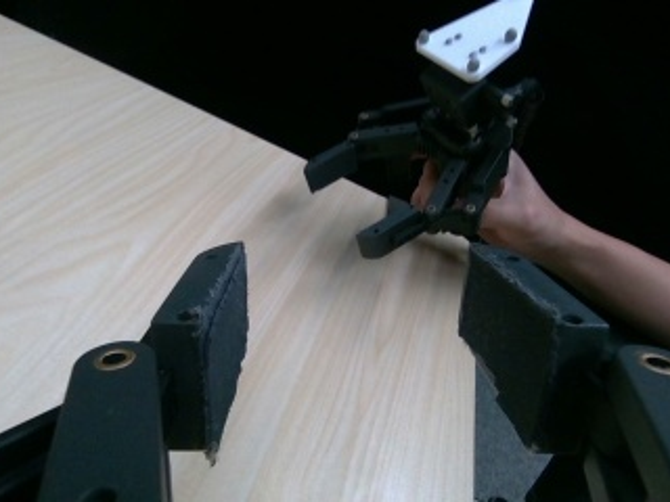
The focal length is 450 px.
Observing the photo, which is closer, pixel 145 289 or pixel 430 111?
pixel 145 289

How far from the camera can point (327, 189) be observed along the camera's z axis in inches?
16.62

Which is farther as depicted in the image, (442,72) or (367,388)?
(442,72)

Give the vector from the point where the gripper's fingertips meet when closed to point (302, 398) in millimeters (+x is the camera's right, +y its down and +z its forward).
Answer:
(-23, 71, 124)

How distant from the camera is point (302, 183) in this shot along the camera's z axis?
1.356ft

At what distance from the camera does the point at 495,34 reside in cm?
27.2

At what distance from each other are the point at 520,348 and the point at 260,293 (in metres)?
0.219

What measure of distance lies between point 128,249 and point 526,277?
24.7 centimetres

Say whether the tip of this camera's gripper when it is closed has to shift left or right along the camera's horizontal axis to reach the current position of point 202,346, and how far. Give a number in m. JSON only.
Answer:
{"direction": "left", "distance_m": 0.026}

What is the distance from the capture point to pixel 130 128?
380 mm

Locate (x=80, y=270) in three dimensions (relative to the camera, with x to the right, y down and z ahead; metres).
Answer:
(-0.142, 0.011, 0.246)

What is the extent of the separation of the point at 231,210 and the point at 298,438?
0.604 ft

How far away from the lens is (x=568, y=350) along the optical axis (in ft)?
0.236

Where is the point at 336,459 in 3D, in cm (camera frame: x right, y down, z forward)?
(0.0, 10.0, 21.7)

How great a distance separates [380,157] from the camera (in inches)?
12.75

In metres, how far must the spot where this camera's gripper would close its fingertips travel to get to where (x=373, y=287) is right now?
0.222

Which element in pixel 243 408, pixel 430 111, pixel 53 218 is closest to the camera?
pixel 243 408

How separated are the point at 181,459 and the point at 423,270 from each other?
0.241 metres

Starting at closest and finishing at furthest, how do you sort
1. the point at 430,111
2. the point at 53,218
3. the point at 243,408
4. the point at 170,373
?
the point at 170,373, the point at 243,408, the point at 53,218, the point at 430,111

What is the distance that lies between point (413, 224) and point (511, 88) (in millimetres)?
101

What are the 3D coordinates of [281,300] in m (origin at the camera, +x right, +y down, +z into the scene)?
(-0.034, 0.031, 0.287)

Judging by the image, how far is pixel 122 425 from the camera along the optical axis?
0.054 m

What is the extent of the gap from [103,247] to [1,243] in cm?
5.2

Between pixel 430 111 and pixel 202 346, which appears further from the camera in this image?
pixel 430 111

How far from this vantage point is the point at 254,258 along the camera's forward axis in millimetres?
309

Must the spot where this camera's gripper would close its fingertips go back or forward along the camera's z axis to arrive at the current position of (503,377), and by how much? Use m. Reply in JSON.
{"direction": "back", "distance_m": 0.027}

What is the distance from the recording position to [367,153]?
12.69 inches
